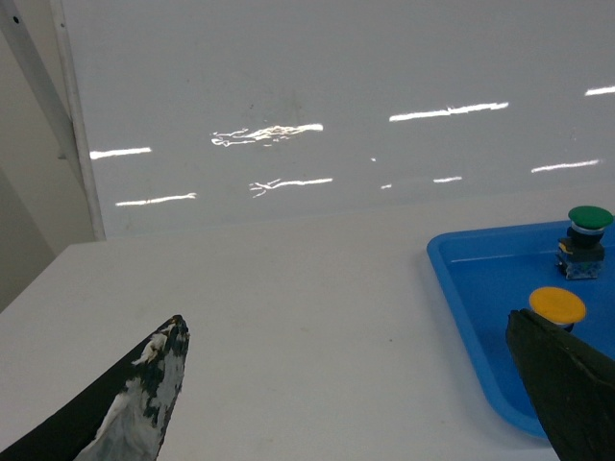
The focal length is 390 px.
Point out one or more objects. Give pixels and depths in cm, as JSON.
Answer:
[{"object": "yellow cap", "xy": [557, 303], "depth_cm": 30.4}]

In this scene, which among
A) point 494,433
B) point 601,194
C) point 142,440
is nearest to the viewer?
point 142,440

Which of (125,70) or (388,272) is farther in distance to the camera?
(125,70)

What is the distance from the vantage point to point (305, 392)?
36.2 cm

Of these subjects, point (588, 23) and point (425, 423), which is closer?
point (425, 423)

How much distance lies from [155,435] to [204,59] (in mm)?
662

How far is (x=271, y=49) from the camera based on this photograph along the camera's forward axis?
62.0 centimetres

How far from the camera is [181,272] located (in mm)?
559

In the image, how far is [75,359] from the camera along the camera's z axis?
439 millimetres

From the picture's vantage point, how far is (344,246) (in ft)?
1.83

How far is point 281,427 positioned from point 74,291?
396 mm

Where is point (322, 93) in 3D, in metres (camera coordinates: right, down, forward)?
(0.012, -0.240, 0.625)

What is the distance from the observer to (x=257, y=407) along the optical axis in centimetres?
35.5

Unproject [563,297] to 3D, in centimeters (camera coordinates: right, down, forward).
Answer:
(20.2, 4.7, 30.9)

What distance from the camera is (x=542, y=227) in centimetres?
46.7

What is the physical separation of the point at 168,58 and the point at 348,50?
0.30 metres

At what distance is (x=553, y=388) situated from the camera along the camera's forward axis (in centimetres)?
8.6

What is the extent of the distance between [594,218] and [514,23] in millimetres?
373
